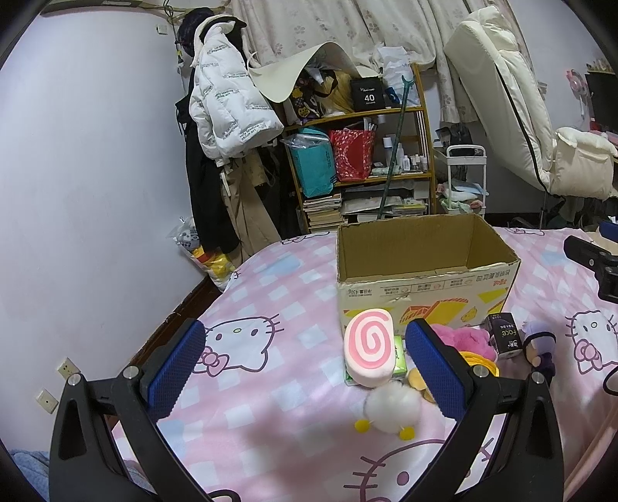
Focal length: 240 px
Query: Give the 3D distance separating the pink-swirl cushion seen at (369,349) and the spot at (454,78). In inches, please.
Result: I'd say 53.6 inches.
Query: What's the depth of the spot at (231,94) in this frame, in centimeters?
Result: Maybe 73.6 centimeters.
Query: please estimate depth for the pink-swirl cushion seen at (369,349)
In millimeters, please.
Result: It's 219 millimeters away.
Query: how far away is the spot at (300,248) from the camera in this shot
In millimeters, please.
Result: Close to 605 millimeters.
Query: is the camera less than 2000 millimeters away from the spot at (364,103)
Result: yes
